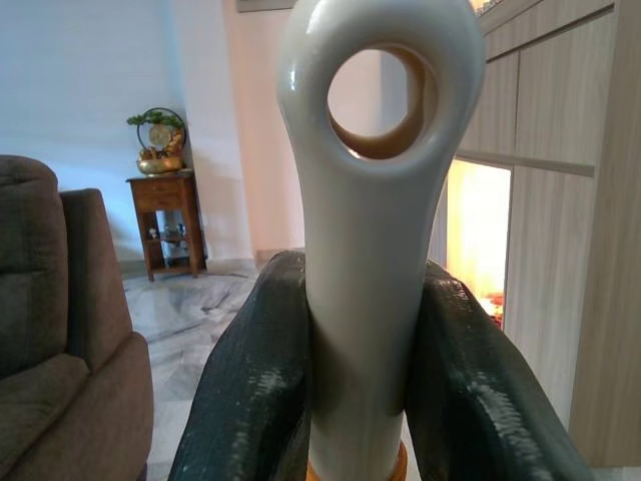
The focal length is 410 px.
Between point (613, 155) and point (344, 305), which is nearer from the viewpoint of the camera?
point (344, 305)

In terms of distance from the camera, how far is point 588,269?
0.875 m

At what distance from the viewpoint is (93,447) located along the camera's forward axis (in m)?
0.792

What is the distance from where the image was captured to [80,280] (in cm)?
83.6

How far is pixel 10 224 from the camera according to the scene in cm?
75.6

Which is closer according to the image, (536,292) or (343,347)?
(343,347)

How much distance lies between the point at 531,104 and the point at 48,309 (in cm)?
122.8

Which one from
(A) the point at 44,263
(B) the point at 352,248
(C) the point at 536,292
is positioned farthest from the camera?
(C) the point at 536,292

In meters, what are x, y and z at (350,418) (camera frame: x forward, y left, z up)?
(0.078, -0.005, -0.034)

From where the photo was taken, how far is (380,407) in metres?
0.078

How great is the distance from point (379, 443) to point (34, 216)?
894 millimetres

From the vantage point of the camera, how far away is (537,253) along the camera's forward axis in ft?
3.621

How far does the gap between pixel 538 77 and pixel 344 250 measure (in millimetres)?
1192

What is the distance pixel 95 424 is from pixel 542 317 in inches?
42.96

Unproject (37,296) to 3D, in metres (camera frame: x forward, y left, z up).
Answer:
(0.773, 0.547, -0.109)

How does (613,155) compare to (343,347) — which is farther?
(613,155)

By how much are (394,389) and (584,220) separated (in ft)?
3.209

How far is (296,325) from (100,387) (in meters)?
0.922

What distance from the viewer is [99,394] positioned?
81.5 cm

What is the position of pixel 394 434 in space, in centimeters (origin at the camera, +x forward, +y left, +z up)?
(8.7, -1.5, -4.2)

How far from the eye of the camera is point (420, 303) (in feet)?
0.242

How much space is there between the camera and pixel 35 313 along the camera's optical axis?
2.528 ft

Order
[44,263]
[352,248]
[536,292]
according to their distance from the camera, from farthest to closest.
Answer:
[536,292] > [44,263] > [352,248]
